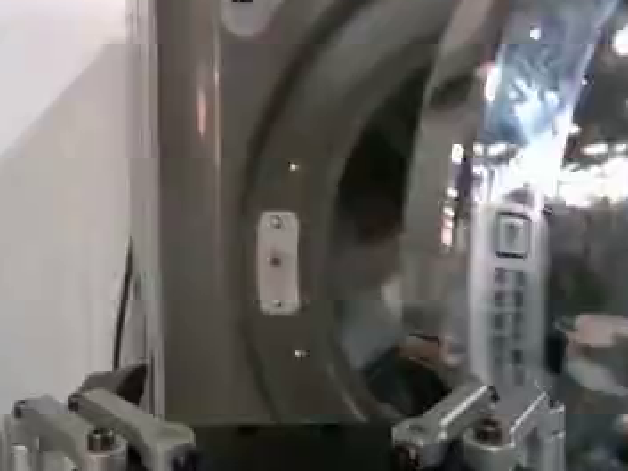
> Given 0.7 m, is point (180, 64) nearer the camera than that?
Yes.
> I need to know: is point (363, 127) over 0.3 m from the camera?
Yes.
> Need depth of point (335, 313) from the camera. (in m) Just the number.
0.515
